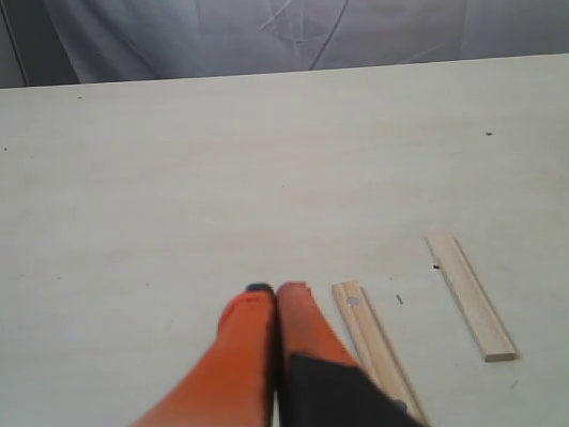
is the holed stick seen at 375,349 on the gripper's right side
yes
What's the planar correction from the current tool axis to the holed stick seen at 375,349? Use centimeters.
Go 6.0 cm right and 13.3 cm down.
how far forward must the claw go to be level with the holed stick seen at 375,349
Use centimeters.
15.9 cm ahead.
